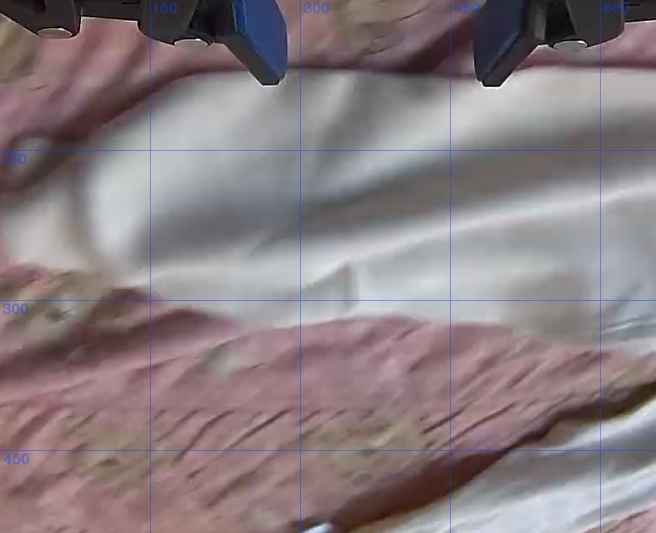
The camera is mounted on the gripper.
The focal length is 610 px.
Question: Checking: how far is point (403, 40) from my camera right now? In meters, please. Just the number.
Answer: 0.191

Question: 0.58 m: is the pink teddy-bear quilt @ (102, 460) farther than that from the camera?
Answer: No.

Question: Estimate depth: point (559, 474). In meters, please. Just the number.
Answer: 0.307

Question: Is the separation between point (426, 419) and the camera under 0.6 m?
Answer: Yes.

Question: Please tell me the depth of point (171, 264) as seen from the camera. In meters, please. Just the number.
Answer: 0.211

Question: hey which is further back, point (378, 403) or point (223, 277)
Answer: point (378, 403)

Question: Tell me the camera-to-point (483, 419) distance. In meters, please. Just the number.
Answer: 0.292

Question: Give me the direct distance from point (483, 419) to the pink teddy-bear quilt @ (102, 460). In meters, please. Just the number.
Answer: 0.199

